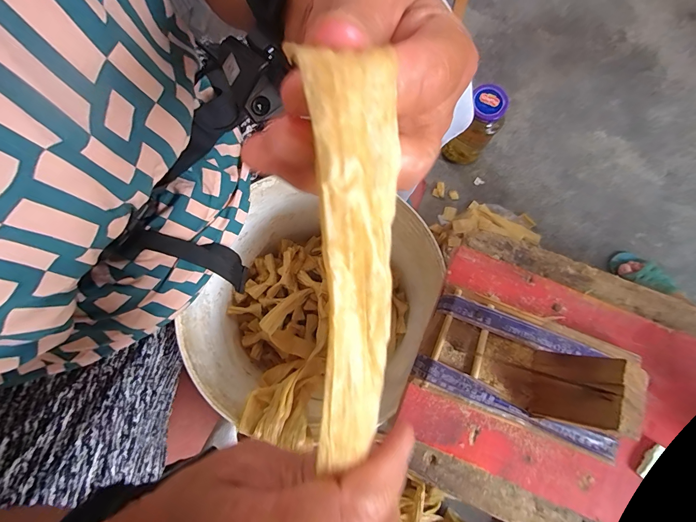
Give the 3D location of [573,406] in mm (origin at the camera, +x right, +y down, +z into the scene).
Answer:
(148, 96, 228)

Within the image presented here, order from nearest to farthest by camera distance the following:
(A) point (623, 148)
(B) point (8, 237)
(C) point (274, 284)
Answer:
(B) point (8, 237)
(C) point (274, 284)
(A) point (623, 148)

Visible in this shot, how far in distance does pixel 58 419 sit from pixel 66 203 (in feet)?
0.737

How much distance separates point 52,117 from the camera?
0.177 metres

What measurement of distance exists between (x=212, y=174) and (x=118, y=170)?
0.103 m

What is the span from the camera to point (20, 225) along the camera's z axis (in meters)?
0.196

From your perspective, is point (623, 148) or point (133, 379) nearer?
point (133, 379)

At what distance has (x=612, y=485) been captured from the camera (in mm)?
274

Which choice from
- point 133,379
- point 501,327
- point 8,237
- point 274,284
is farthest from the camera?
point 274,284

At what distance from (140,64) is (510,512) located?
425mm

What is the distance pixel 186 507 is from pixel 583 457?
293 mm

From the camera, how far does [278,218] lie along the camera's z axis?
50.5 cm

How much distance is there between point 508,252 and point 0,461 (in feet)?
1.569

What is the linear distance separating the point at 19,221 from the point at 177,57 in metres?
0.159

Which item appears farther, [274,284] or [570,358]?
[274,284]

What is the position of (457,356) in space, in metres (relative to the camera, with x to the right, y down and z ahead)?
(0.087, 0.076, 0.277)

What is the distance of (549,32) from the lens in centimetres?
89.2

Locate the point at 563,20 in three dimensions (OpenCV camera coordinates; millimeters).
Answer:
(552, -614, 889)

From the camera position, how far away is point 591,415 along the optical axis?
217mm

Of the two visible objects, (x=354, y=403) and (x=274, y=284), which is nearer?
(x=354, y=403)

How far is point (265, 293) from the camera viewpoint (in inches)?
21.04

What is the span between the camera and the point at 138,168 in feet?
0.764

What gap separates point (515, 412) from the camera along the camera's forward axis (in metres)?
0.265
